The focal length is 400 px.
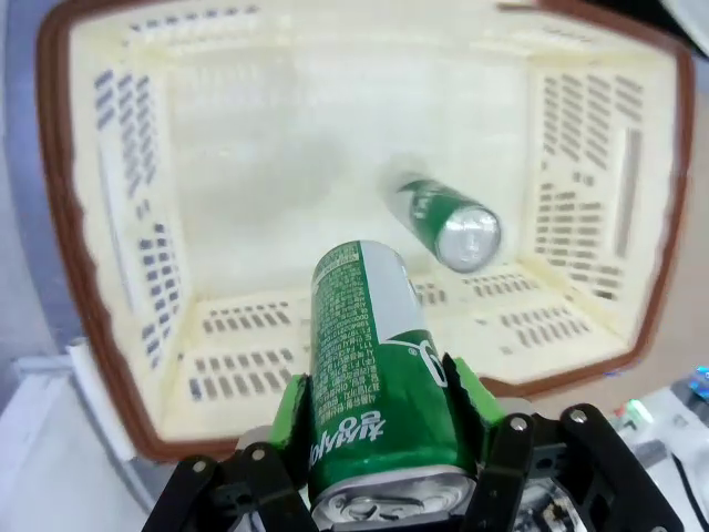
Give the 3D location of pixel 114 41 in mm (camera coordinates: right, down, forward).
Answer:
(-140, -135, 177)

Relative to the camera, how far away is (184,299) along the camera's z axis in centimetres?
34.5

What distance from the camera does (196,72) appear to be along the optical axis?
11.95 inches

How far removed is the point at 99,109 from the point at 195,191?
17.1cm

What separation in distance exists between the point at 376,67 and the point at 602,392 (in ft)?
2.100

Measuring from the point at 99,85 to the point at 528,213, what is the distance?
0.411 m

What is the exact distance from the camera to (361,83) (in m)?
0.337

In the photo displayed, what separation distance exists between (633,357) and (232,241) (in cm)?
37.0

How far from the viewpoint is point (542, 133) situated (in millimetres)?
366

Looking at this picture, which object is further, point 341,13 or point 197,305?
point 197,305

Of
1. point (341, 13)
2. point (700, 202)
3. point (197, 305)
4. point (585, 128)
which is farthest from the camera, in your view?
point (700, 202)

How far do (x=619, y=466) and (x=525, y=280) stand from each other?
1.131 ft

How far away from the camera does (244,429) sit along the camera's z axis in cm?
22.3

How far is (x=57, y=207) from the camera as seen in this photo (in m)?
0.146

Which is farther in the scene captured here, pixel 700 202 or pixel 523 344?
pixel 700 202

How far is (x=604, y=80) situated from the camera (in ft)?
0.859

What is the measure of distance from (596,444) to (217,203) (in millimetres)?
347

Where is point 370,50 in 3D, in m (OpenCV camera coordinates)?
(0.014, -0.200, 0.325)

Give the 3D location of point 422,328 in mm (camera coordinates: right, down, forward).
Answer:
(24, 20, 143)

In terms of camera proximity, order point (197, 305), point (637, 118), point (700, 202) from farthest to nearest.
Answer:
point (700, 202) > point (197, 305) > point (637, 118)

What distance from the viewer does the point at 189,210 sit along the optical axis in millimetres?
349

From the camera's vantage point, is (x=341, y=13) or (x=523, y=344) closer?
(x=341, y=13)

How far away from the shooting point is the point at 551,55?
315 millimetres
